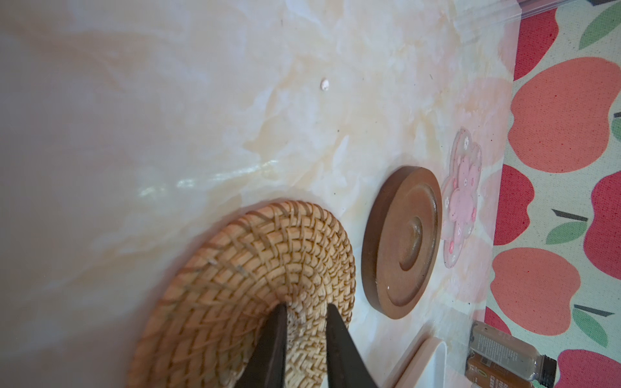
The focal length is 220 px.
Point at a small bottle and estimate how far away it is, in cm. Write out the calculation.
Pixel: (496, 345)
Edges: (506, 369), (520, 340)
Size in pixels = sqrt((520 - 506)**2 + (369 - 340)**2) = 32 px
Actual size ~ 5.2 cm
Distance from the camera = focal length * actual size / size in pixels = 220 * 5.2 / 32 = 35.8 cm
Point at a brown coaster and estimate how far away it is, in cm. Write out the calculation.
Pixel: (402, 233)
Edges: (386, 315), (416, 167)
Size in pixels = sqrt((416 - 386)**2 + (315 - 167)**2) = 151 px
Actual size ~ 10.1 cm
Distance from the camera = focal length * actual size / size in pixels = 220 * 10.1 / 151 = 14.7 cm
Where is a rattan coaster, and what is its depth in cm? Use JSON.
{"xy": [279, 256], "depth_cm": 9.0}
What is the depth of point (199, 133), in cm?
7.1
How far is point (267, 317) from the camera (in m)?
0.090
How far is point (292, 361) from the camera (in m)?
0.102
